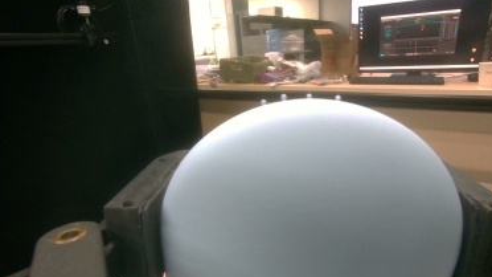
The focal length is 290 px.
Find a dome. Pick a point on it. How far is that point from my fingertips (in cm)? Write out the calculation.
Where the fingertips would meet: at (292, 163), depth ≈ 11.2 cm
Dome: at (312, 207), depth ≈ 6.5 cm
Ahead = object depth − fingertip depth = 6.5 − 11.2 = -4.7 cm
Right of the fingertips ≈ 0.1 cm
Down from the fingertips ≈ 0.7 cm
Total distance = √(ahead² + right² + down²) = √((-4.7)² + 0.1² + 0.7²) = 4.8 cm
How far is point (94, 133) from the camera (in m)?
1.188
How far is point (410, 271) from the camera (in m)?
0.066
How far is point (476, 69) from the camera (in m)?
1.454
